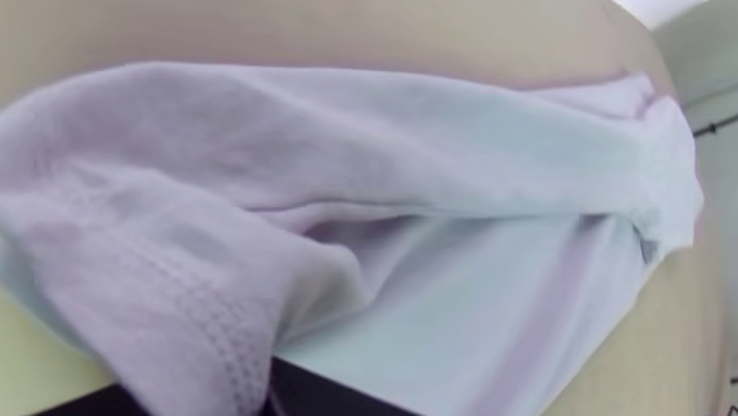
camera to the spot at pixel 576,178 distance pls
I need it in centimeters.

Approx. 29.5 cm.

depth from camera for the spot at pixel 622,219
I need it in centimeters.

Approx. 33.6 cm.

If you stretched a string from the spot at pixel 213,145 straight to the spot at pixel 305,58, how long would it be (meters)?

Approx. 0.063 m.

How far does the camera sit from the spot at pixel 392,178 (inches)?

Approx. 8.0 in.

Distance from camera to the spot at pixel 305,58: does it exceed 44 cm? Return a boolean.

False

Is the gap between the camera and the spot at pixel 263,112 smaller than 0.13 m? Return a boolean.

False

